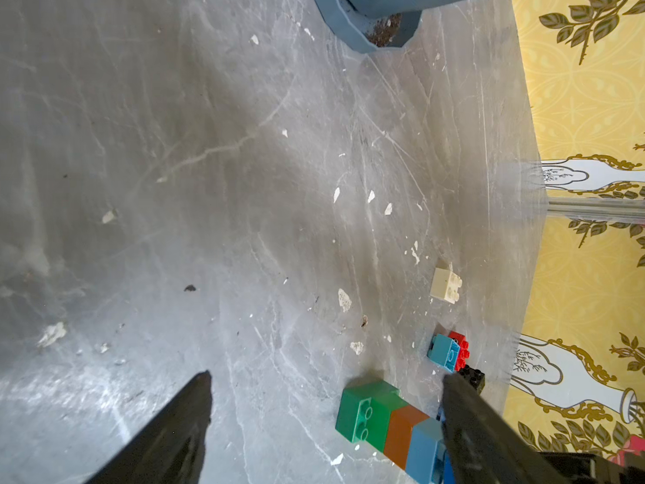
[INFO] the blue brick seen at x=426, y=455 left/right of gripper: Right
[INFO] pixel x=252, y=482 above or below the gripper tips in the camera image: Below
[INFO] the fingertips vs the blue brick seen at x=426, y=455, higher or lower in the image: Higher
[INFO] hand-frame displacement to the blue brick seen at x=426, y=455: 7.6 cm to the right, 14.8 cm down and 5.6 cm forward
